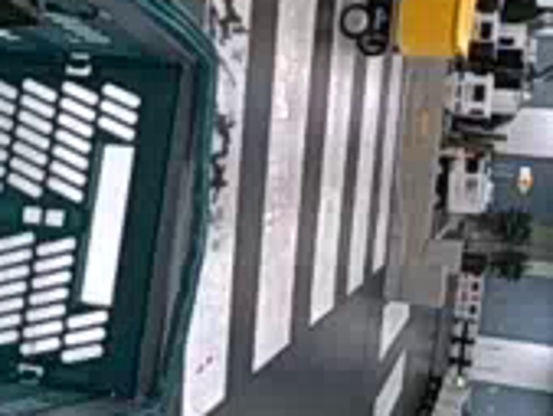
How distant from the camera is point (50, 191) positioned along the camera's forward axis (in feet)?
1.324

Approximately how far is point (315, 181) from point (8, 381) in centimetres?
359.4

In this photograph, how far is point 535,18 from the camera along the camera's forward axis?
961.0 centimetres

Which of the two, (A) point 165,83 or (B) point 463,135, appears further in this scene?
(B) point 463,135

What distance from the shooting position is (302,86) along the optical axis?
3.560 metres

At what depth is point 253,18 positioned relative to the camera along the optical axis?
9.350 feet

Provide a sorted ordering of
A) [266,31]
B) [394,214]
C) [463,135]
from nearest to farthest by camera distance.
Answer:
1. [266,31]
2. [394,214]
3. [463,135]

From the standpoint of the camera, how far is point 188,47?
0.367 metres

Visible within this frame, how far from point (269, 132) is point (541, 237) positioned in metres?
11.640

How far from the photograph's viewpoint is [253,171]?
3.027 metres

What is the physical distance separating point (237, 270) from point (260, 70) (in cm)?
83.8

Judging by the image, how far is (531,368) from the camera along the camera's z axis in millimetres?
13617

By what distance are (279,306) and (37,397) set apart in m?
3.270

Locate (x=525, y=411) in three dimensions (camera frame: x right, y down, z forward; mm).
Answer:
(4893, 3993, 13552)

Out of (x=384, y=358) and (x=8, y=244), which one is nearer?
(x=8, y=244)

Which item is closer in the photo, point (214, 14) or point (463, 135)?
point (214, 14)

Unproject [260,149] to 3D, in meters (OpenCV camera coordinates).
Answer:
(-0.066, -0.252, 3.085)

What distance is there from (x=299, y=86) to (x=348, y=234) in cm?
159.1

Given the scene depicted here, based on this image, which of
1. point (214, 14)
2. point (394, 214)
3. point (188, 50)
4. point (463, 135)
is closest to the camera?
point (188, 50)

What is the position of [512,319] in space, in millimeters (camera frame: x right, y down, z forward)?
(4706, 2223, 13859)

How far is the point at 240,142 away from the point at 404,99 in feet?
12.899

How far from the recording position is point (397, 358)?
316.28 inches

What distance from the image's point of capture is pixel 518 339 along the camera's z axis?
13.770m
